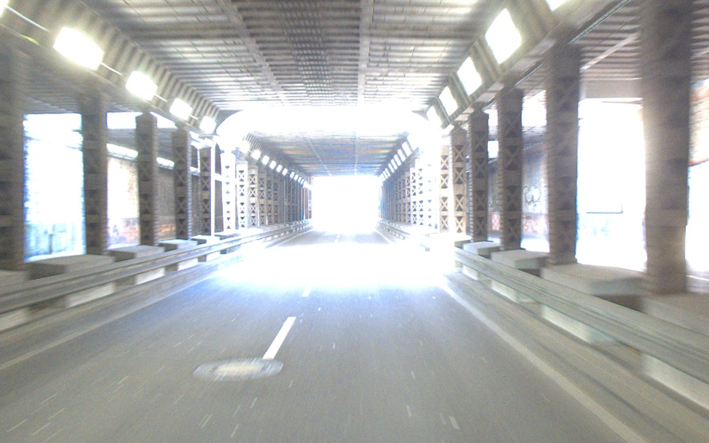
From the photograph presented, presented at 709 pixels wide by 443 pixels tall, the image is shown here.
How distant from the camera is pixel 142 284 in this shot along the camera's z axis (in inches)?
574

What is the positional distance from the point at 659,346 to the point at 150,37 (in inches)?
436

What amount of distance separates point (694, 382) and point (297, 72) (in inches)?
539

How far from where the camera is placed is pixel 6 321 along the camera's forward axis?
897cm

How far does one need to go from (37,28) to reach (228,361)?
230 inches

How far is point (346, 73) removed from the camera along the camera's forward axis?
17783mm

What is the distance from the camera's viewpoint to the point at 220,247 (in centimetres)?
2297

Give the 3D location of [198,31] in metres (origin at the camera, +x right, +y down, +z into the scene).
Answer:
(-2.90, -3.38, 13.53)

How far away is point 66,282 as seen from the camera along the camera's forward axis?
417 inches

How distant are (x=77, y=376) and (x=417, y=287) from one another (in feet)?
29.6

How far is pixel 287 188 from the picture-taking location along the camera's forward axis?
50857mm

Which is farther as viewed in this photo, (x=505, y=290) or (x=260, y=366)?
(x=505, y=290)

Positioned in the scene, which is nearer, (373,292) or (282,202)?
(373,292)

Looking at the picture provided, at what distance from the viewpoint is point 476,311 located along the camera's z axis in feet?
38.2

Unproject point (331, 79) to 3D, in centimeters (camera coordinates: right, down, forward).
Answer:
(-60, -349, 1862)

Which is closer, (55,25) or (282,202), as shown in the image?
(55,25)

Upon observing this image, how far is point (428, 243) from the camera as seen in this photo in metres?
23.8

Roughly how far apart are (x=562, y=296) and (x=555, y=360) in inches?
52.5

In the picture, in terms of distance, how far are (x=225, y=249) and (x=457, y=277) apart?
10.3 meters

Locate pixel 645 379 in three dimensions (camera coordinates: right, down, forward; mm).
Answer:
(2408, 1247, 5966)

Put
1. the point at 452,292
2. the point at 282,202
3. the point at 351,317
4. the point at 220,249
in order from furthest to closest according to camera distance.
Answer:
the point at 282,202 > the point at 220,249 > the point at 452,292 > the point at 351,317

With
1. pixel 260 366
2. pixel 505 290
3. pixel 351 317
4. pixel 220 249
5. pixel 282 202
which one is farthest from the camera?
pixel 282 202

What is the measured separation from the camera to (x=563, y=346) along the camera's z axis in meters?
7.53
